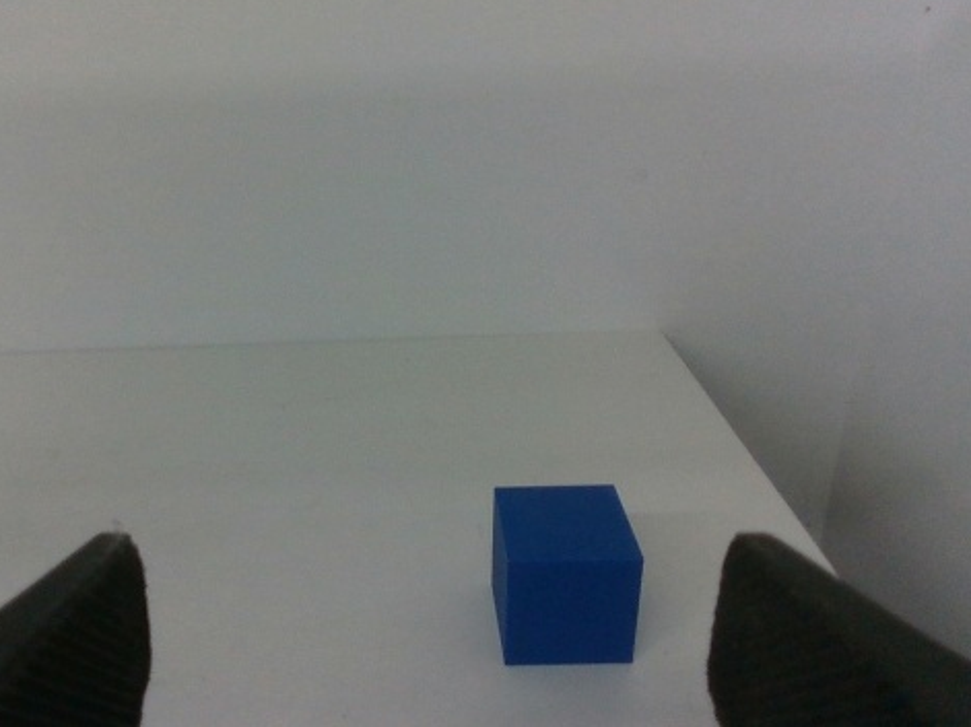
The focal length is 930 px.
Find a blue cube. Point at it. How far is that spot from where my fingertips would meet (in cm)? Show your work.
Where the fingertips would meet: at (425, 612), depth ≈ 11.9 cm
Blue cube: at (565, 573), depth ≈ 33.9 cm
Forward = object depth − fingertip depth = 33.9 − 11.9 = 22.0 cm
Right of the fingertips ≈ 6.5 cm
Down from the fingertips ≈ 4.5 cm
Straight-line distance = √(forward² + right² + down²) = √(22.0² + 6.5² + 4.5²) = 23.4 cm
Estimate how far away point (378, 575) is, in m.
0.419
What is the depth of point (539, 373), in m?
0.606
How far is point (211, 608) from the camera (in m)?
0.401
